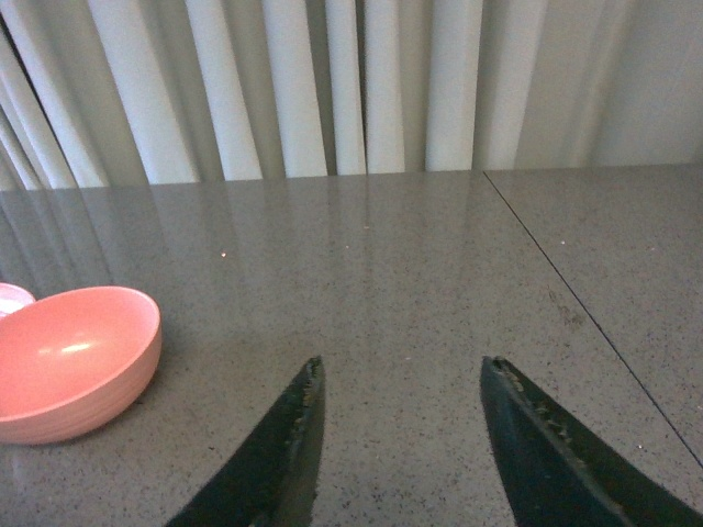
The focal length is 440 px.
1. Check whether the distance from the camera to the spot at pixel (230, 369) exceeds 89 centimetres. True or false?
False
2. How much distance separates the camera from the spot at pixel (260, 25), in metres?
Maybe 0.621 metres.
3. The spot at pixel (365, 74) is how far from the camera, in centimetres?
Depth: 66.6 centimetres.
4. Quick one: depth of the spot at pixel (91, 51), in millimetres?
Maybe 637 millimetres.
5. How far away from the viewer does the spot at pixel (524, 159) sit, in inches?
29.8 inches, roughly.
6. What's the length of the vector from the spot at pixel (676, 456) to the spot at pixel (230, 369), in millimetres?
Looks like 326 millimetres.
